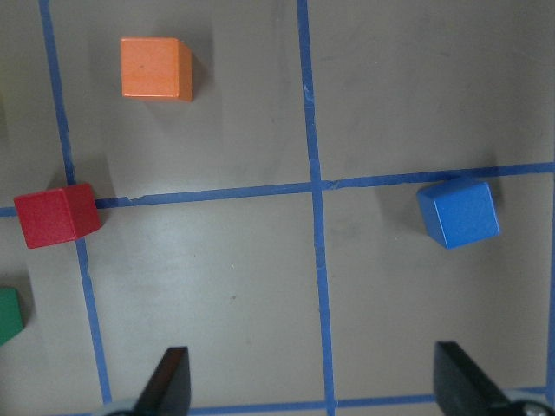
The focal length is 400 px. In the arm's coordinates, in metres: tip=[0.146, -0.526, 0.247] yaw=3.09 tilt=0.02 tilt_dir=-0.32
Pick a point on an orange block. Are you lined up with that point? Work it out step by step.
Orange block: at (157, 64)
Where the gripper would land: (298, 242)
Gap right in the picture ≈ -0.115 m
Gap up in the picture ≈ 0.163 m
Picture right, in the arm's axes = (cos(yaw), sin(yaw)) = (cos(3.09), sin(3.09)) = (-0.999, 0.052)
Picture up, in the arm's axes = (-sin(yaw), cos(yaw)) = (-0.052, -0.999)
Move = gap right × picture right + gap up × picture up = -0.115 × (-0.999, 0.052) + 0.163 × (-0.052, -0.999) = (0.106, -0.169) m
Goal = tip + move = (0.146, -0.526) + (0.106, -0.169) = (0.252, -0.695) m
Distance to move = √(0.106² + (-0.169)²) = 0.199 m
Lined up (within 0.02 m)? 0.199 ≥ 0.02, so no
